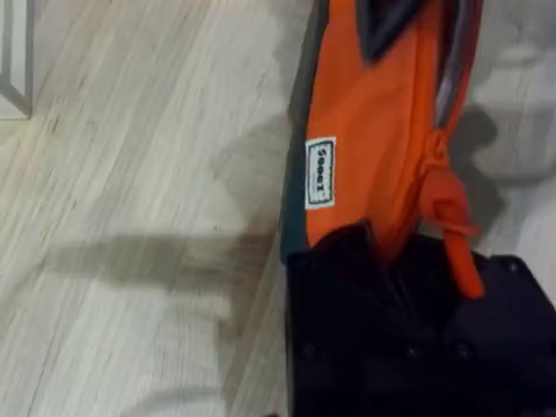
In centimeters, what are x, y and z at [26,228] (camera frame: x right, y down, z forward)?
(-14.5, 1.2, 24.1)

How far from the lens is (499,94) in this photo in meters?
0.300

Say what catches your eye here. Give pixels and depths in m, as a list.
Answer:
- little white label (321, 174): 0.202 m

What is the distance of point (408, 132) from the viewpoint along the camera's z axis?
0.179m

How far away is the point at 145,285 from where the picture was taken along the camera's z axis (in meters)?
0.245

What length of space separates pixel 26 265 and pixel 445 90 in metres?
0.237

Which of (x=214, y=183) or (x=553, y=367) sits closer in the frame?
(x=553, y=367)

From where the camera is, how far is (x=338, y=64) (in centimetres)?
20.4

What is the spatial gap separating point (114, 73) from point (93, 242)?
106 mm

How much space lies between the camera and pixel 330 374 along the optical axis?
0.394ft

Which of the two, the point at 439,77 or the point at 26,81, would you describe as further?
the point at 26,81

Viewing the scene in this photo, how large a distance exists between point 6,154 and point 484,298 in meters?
0.259

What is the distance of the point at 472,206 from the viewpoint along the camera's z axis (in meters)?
0.282

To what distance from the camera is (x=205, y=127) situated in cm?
26.6

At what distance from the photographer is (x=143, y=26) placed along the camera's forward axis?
272 mm

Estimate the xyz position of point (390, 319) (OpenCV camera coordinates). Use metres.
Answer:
(0.036, 0.036, 0.136)

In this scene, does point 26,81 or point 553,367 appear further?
point 26,81

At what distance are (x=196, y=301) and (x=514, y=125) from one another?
248mm
